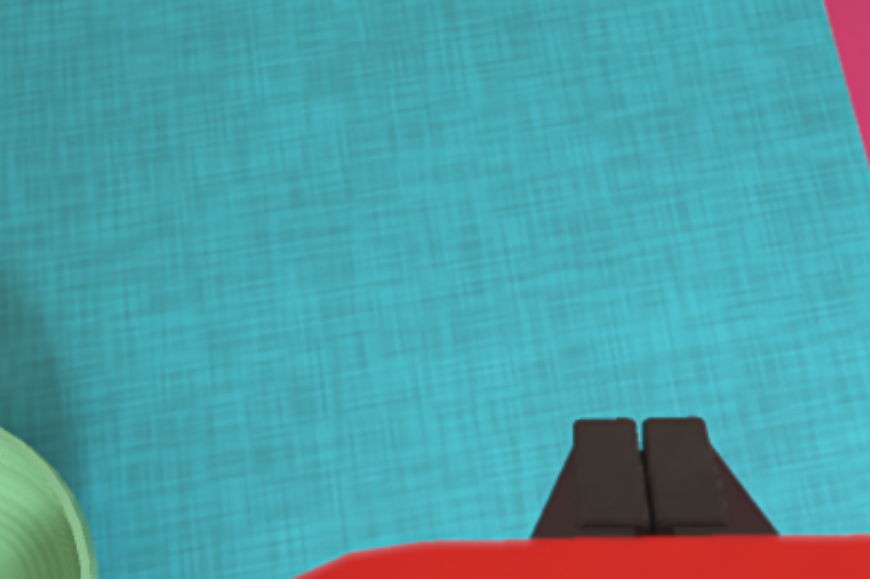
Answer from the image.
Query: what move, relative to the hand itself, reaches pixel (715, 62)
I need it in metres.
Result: 0.054 m to the right, 0.007 m up, 0.292 m forward
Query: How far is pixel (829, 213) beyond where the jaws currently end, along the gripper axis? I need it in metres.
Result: 0.252 m
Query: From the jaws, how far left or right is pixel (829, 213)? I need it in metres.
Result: 0.097 m to the right
